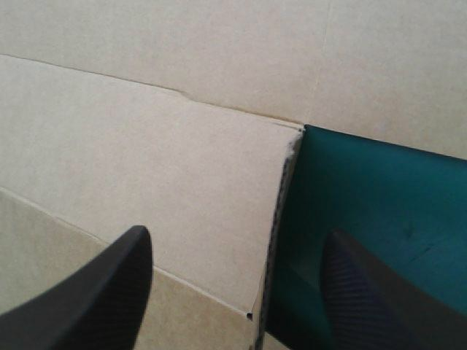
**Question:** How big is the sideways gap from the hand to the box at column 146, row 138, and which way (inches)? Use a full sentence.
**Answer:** Relative to the jaws, the side-to-side position of the box at column 146, row 138 is 2.4in left.

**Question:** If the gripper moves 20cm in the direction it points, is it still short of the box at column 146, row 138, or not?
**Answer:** no

